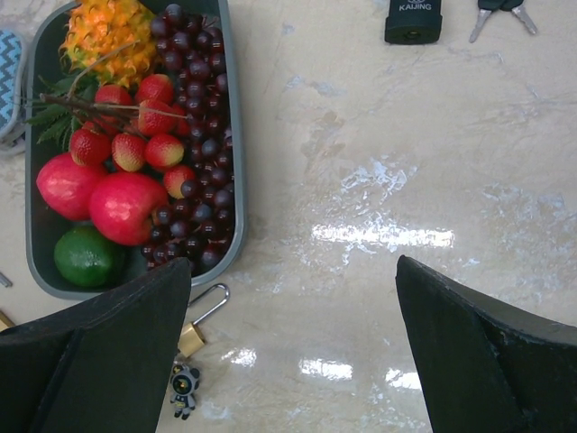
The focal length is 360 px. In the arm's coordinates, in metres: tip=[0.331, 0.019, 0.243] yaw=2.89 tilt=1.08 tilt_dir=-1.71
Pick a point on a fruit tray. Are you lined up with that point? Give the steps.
Fruit tray: at (47, 225)
Going straight down, the gripper lands at: (343, 280)
Error right in the picture ≈ -0.330 m
Error up in the picture ≈ 0.063 m
Picture right, in the arm's axes = (cos(yaw), sin(yaw)) = (cos(2.89), sin(2.89)) = (-0.969, 0.249)
Picture up, in the arm's axes = (-sin(yaw), cos(yaw)) = (-0.249, -0.969)
Move = error right × picture right + error up × picture up = -0.330 × (-0.969, 0.249) + 0.063 × (-0.249, -0.969) = (0.304, -0.143) m
Goal = tip + move = (0.331, 0.019) + (0.304, -0.143) = (0.635, -0.124) m
Length of the move = √(0.304² + (-0.143)²) = 0.336 m
Lined up (within 0.02 m)? 0.336 ≥ 0.02, so no
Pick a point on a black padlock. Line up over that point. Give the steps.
Black padlock: at (413, 23)
Going straight down, the gripper lands at: (343, 280)
Error right in the picture ≈ 0.083 m
Error up in the picture ≈ 0.258 m
Picture right, in the arm's axes = (cos(yaw), sin(yaw)) = (cos(2.89), sin(2.89)) = (-0.969, 0.249)
Picture up, in the arm's axes = (-sin(yaw), cos(yaw)) = (-0.249, -0.969)
Move = error right × picture right + error up × picture up = 0.083 × (-0.969, 0.249) + 0.258 × (-0.249, -0.969) = (-0.145, -0.229) m
Goal = tip + move = (0.331, 0.019) + (-0.145, -0.229) = (0.186, -0.210) m
Length of the move = √((-0.145)² + (-0.229)²) = 0.271 m
Lined up before moving (within 0.02 m)? 0.271 ≥ 0.02, so no
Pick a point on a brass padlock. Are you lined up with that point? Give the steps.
Brass padlock: at (191, 342)
Going straight down, the gripper lands at: (343, 280)
Error right in the picture ≈ -0.163 m
Error up in the picture ≈ -0.065 m
Picture right, in the arm's axes = (cos(yaw), sin(yaw)) = (cos(2.89), sin(2.89)) = (-0.969, 0.249)
Picture up, in the arm's axes = (-sin(yaw), cos(yaw)) = (-0.249, -0.969)
Move = error right × picture right + error up × picture up = -0.163 × (-0.969, 0.249) + (-0.065) × (-0.249, -0.969) = (0.174, 0.022) m
Goal = tip + move = (0.331, 0.019) + (0.174, 0.022) = (0.505, 0.041) m
Length of the move = √(0.174² + 0.022²) = 0.175 m
Lined up (within 0.02 m)? 0.175 ≥ 0.02, so no
